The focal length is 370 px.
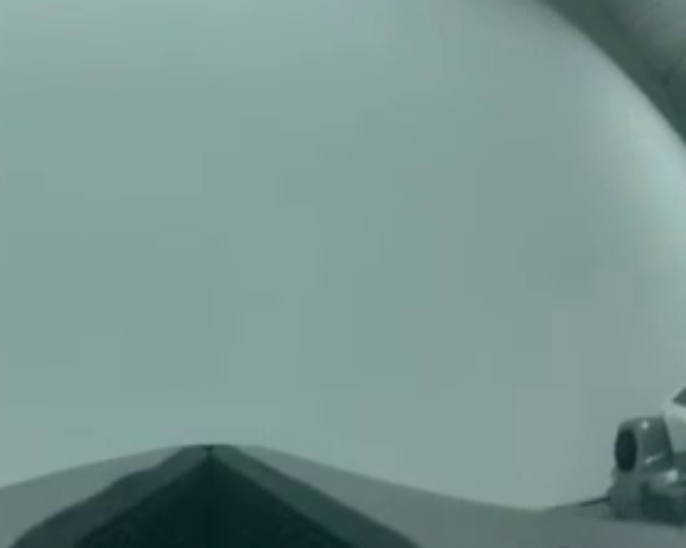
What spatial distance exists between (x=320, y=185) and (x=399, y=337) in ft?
0.658

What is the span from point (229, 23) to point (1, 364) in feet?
1.603

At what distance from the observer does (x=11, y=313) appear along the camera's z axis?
0.240m

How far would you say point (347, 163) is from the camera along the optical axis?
463 mm

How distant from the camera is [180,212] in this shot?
34.3 centimetres

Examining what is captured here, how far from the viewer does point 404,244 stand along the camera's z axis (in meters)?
0.484

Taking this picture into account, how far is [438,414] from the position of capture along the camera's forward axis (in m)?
0.470

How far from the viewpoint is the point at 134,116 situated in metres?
0.332

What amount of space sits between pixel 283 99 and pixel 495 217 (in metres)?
0.364

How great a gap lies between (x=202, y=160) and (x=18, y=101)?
217mm

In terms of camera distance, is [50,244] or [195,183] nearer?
[50,244]

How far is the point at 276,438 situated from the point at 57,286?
264 mm

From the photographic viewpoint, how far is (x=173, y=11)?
0.378m

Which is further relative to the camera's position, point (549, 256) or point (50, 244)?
point (549, 256)

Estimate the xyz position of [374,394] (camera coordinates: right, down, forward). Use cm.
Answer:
(4.0, 13.5, 42.6)

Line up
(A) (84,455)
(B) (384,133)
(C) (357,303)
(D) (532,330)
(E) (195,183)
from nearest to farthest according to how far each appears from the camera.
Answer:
1. (A) (84,455)
2. (E) (195,183)
3. (C) (357,303)
4. (B) (384,133)
5. (D) (532,330)

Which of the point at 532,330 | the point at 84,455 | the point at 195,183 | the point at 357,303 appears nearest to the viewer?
the point at 84,455

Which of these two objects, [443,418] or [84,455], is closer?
[84,455]

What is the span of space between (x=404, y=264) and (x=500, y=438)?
0.289 metres

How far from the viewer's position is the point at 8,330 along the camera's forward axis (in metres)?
0.237

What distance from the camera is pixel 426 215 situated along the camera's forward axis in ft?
1.687

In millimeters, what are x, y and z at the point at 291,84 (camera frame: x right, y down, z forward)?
(-54, -241, 444)

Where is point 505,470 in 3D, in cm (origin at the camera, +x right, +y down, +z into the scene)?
(24.8, 27.6, 52.5)
